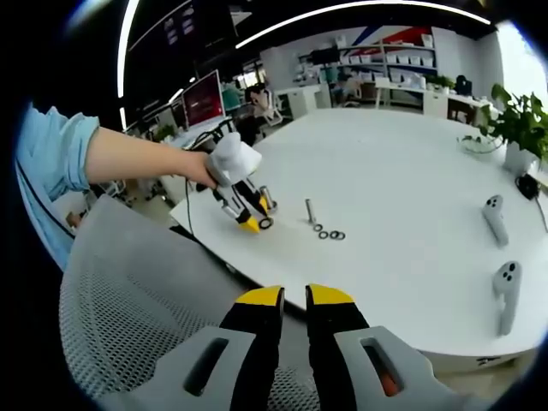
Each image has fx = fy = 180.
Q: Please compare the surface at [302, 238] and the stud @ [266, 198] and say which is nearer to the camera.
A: the surface at [302, 238]
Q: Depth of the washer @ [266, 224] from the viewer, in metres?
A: 0.404 meters
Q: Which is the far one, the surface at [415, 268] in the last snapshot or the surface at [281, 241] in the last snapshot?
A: the surface at [281, 241] in the last snapshot
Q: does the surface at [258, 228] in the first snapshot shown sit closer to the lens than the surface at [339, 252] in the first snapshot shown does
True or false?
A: false
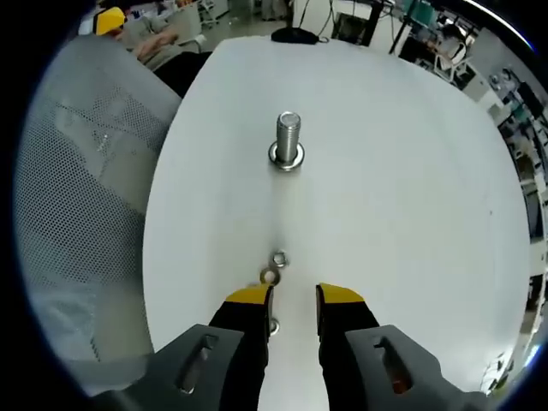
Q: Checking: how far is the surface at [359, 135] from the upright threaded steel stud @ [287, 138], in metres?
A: 0.128 meters
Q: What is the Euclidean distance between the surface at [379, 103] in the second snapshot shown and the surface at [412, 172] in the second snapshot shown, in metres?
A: 0.134 meters
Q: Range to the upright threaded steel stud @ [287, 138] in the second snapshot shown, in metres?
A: 0.146 meters
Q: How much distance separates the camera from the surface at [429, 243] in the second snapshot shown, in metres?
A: 0.177 meters
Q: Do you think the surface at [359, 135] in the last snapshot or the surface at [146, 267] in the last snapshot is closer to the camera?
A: the surface at [146, 267] in the last snapshot
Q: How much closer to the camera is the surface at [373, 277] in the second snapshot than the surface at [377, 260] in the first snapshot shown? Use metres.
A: 0.097 meters
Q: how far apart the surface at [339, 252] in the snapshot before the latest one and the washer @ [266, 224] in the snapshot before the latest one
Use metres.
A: 0.176 meters
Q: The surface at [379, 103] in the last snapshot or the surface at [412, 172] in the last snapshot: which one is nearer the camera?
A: the surface at [412, 172] in the last snapshot
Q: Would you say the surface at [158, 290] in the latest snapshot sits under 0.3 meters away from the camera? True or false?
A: true
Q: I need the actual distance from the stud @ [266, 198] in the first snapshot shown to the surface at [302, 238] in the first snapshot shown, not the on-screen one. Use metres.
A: 0.130 meters
